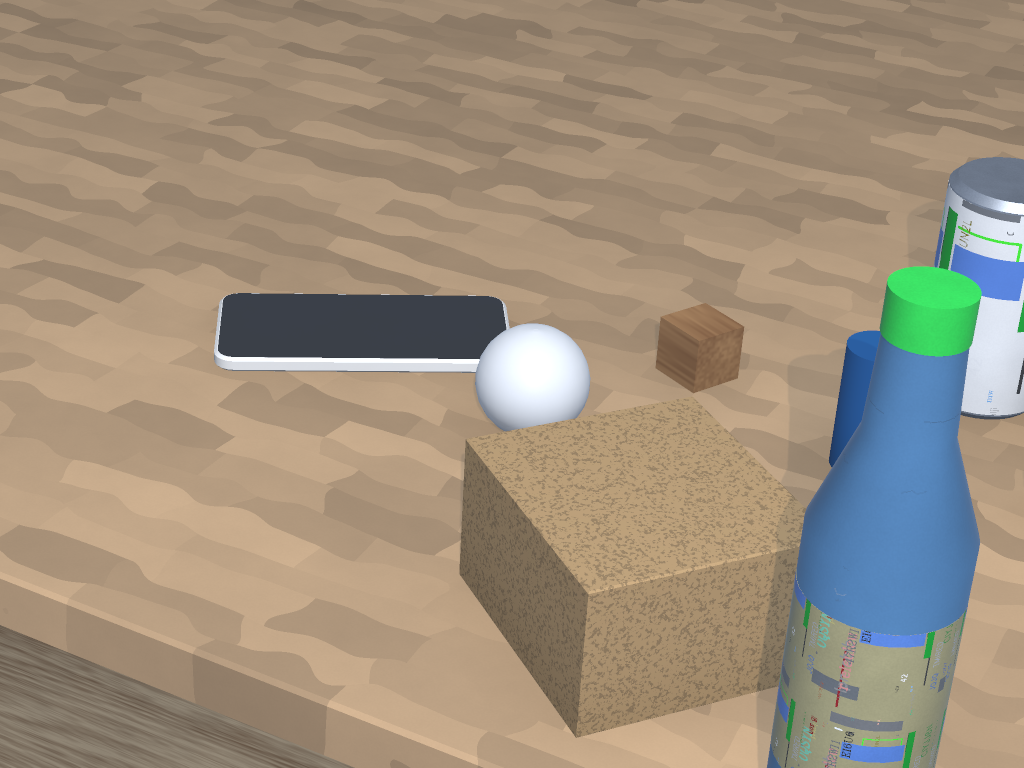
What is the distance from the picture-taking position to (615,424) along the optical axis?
2.838 feet

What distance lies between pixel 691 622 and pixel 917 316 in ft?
0.670

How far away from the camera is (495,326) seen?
1073 millimetres

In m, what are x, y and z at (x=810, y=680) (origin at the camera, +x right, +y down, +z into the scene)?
(0.104, 0.103, 0.693)

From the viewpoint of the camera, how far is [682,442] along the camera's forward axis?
0.855 m

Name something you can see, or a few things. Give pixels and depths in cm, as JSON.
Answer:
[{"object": "block", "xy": [699, 347], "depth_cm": 102.4}, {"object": "ball", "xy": [532, 377], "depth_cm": 95.3}]

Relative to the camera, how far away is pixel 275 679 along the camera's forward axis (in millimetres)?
814

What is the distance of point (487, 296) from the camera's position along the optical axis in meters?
1.103

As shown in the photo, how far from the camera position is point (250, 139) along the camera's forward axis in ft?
4.256

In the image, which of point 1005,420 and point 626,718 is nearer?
point 626,718

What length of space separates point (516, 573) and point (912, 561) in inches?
8.28

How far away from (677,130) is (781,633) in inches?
23.75

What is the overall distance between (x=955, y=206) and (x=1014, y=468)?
0.133 meters

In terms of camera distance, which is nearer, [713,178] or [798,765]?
[798,765]

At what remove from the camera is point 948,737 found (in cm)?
80.4

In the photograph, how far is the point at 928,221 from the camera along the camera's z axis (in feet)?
4.070

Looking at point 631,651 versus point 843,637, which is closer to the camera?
point 843,637

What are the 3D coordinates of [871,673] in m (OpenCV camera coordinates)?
(0.122, 0.099, 0.677)
